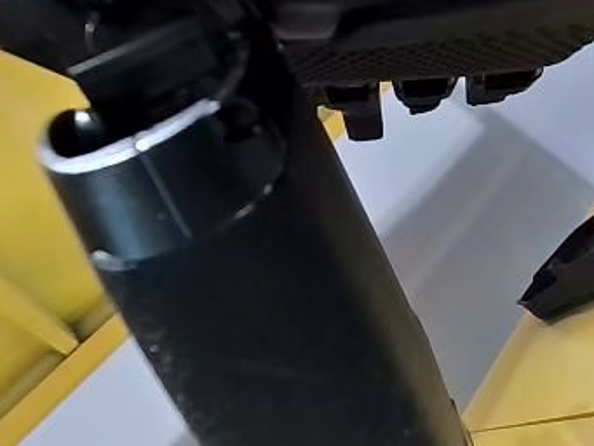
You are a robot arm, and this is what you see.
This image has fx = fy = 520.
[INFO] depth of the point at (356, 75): 78 millimetres
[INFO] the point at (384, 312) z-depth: 70 millimetres
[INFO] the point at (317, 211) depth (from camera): 63 millimetres
